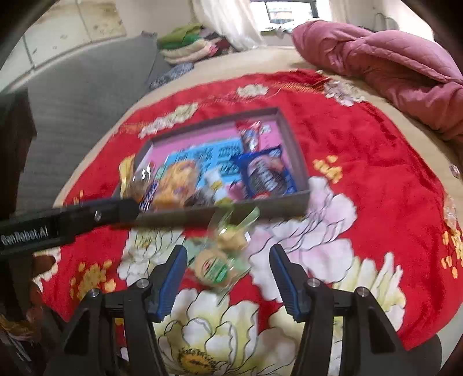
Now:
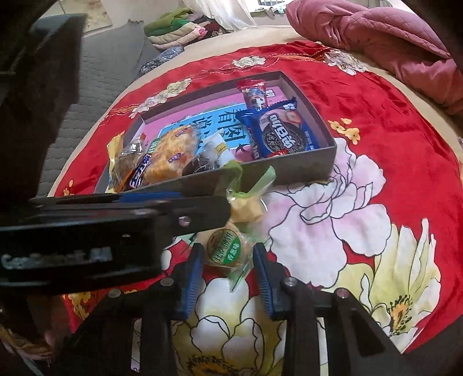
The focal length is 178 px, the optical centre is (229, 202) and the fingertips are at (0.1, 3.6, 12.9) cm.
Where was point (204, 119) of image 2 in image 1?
[206, 151]
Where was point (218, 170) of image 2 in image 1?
[212, 207]
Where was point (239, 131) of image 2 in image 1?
[234, 168]
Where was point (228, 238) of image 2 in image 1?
[218, 263]
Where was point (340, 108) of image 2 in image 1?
[328, 145]
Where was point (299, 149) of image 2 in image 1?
[279, 192]
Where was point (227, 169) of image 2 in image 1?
[220, 206]
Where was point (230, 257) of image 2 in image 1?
[219, 278]
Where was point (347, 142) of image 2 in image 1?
[328, 181]
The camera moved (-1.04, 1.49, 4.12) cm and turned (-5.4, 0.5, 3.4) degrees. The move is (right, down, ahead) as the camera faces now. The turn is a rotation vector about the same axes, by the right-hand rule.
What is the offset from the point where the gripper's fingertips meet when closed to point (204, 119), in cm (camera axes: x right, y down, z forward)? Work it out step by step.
In image 1: (206, 151)
Lens distortion: too large to triangulate
Estimated depth ≈ 26.4 cm
Right of the camera ≈ -4.1 cm
Down from the camera ≈ -13.4 cm
From the fingertips = (right, down, depth) − fingertips = (-4.1, -13.4, 26.4) − (0.1, 3.6, 12.9) = (-4.2, -17.0, 13.5) cm
Would the fingertips close on that exact spot? no
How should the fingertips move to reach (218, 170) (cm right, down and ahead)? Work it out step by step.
In image 1: (212, 207)
Lens distortion: small
Without the rotation = (212, 207) rotated by (5.4, -0.5, -3.4) degrees = (210, 191)
Disparity in y = 191 − 170 = 21 px
Pixels from centre = 191 − 202 = -11 px
Depth = (focal length × move down − pixels from centre × move ahead) ÷ disparity = (178 × 1.49 − (-11) × 4.12) ÷ 21 = (265.22 − (-45.32)) ÷ 21 = 310.54 ÷ 21 = 14.8 cm
Right of the camera = (x − centre x) × depth ÷ focal length = (218 − 229) × 14.8 ÷ 178 = -0.9 cm
Down from the camera = (y − centre y) × depth ÷ focal length = (170 − 202) × 14.8 ÷ 178 = -2.7 cm
From the fingertips = (right, down, depth) − fingertips = (-0.9, -2.7, 14.8) − (0.1, 3.6, 12.9) = (-1.0, -6.3, 1.9) cm
Would the fingertips close on that exact spot? no
